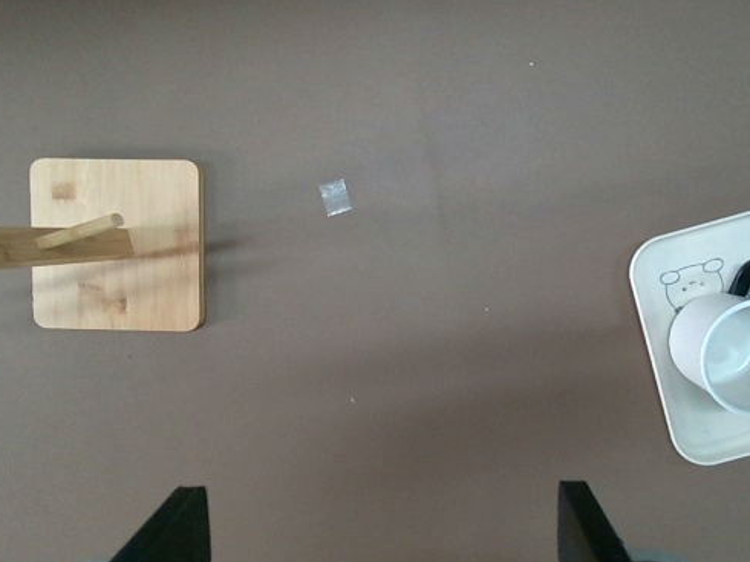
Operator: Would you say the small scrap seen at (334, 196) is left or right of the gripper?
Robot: left
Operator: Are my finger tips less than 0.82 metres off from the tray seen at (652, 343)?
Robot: Yes.
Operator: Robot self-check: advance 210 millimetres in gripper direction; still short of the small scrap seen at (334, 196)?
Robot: Yes.
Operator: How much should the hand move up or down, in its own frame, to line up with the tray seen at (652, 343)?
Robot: 0.037 metres down.
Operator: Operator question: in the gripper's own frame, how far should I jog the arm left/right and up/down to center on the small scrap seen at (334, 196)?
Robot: 0.074 metres to the left, then 0.099 metres up.
